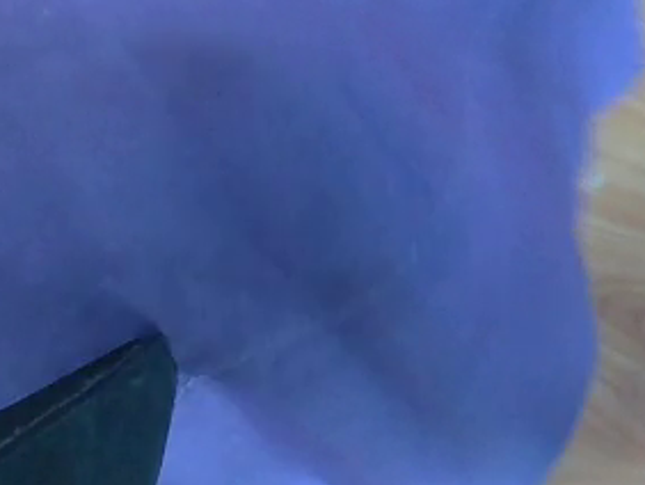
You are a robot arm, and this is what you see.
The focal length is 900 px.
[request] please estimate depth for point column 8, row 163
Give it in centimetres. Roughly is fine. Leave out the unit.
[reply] 14
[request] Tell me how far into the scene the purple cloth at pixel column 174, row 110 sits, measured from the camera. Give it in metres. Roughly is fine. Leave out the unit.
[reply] 0.15
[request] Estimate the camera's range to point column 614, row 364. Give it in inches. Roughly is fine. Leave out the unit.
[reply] 11
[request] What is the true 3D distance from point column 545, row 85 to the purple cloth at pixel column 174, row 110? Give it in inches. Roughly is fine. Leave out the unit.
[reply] 3
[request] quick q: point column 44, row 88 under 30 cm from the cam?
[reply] Yes.
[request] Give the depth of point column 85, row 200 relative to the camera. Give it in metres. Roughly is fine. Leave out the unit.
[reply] 0.15
